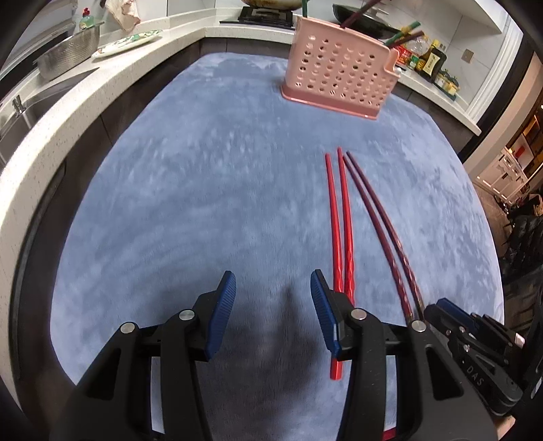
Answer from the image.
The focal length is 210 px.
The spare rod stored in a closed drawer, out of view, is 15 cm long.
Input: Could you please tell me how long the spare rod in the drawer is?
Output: The spare rod in the drawer is 15 cm long.
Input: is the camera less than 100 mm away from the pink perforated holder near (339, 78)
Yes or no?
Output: No
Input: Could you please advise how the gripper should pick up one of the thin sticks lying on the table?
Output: Please grip it gently near the middle, keeping the fingers clear of the neighbouring sticks.
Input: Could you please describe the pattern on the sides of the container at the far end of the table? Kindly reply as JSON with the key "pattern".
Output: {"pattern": "rows of small holes"}
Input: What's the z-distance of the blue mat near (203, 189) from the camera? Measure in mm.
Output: 193
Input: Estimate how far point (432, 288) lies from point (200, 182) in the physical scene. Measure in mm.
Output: 282
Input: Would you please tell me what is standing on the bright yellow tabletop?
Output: The tabletop is blue-grey, not yellow.
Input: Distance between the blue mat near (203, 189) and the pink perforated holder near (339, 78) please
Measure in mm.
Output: 266
